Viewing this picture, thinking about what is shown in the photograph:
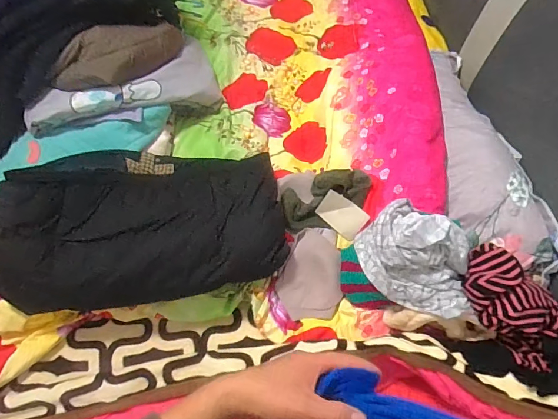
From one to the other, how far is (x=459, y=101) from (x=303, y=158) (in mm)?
429

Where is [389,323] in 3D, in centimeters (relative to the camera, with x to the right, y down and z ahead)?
(23.4, 24.3, 84.0)

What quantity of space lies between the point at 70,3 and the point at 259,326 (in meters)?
0.881

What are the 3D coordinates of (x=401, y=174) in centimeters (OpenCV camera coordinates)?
(27.4, -7.9, 89.0)

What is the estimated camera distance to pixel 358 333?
845 mm

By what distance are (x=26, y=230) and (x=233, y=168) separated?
1.457ft

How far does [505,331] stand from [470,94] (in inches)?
26.48

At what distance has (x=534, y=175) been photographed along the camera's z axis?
0.876 metres

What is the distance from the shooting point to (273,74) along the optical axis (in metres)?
1.260

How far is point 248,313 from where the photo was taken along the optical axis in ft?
2.973

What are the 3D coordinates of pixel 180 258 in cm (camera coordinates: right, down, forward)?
(-20.2, 10.0, 81.9)

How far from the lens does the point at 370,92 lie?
1.044 metres

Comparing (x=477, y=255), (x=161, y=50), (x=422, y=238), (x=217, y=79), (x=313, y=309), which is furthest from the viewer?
(x=217, y=79)

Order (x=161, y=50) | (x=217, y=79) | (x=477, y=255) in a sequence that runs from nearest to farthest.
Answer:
(x=477, y=255)
(x=161, y=50)
(x=217, y=79)

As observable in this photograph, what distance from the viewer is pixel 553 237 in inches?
32.09

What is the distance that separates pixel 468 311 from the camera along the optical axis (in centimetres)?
76.5

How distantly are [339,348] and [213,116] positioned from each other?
73.3 cm

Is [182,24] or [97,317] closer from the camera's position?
[97,317]

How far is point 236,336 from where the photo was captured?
0.906m

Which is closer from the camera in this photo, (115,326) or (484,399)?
(484,399)

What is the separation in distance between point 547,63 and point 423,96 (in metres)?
0.251

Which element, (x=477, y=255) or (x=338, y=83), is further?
(x=338, y=83)

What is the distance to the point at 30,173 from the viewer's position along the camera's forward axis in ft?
2.767
